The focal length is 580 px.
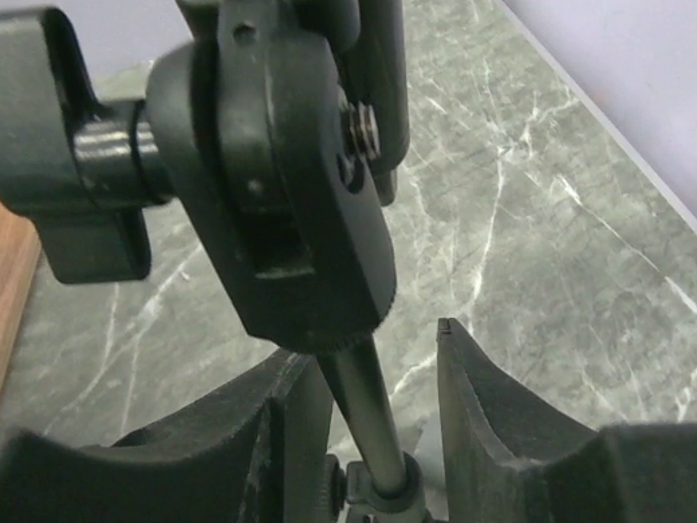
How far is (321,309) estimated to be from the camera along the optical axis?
84 millimetres

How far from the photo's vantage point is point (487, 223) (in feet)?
1.35

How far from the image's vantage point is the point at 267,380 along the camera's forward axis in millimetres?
101

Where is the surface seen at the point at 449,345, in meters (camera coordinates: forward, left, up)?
(0.118, -0.021, -0.017)

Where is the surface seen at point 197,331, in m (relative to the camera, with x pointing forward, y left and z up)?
(0.397, 0.098, -0.046)

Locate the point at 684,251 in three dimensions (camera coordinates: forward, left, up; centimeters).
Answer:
(37.9, -23.1, 0.7)

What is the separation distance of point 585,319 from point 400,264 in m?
0.13

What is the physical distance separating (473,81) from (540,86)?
57mm

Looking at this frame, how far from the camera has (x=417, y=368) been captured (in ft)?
1.18

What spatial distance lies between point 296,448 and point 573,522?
64 millimetres

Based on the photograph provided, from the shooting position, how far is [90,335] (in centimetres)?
40.6

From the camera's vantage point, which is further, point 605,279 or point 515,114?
point 515,114

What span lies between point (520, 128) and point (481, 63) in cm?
8.6

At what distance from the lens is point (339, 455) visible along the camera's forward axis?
0.34 m

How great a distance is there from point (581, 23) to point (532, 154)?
14.9 centimetres

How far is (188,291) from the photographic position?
1.361ft

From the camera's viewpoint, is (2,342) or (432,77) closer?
(2,342)

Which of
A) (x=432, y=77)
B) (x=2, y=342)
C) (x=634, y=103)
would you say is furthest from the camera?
(x=432, y=77)

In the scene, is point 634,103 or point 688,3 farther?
point 634,103

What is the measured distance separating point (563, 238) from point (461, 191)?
0.08 m

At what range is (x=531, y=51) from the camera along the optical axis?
1.668 ft

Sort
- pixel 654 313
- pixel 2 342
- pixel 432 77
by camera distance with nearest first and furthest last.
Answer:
pixel 654 313 → pixel 2 342 → pixel 432 77

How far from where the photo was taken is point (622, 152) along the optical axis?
0.43 metres
